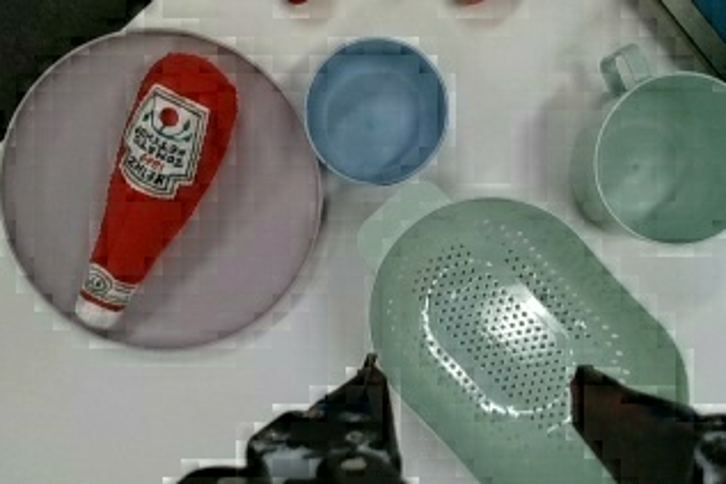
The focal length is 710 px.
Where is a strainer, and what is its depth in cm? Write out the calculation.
Location: (502, 308)
Opposite edges: (429, 422), (600, 263)
Size in the image = sqrt((600 - 429)**2 + (422 - 263)**2) = 233 px
Actual size ~ 17.4 cm
Distance from the camera = focal length * actual size / size in the image = 710 * 17.4 / 233 = 53.0 cm
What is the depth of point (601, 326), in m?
0.525
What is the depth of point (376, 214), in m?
0.578
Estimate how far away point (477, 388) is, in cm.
54.6
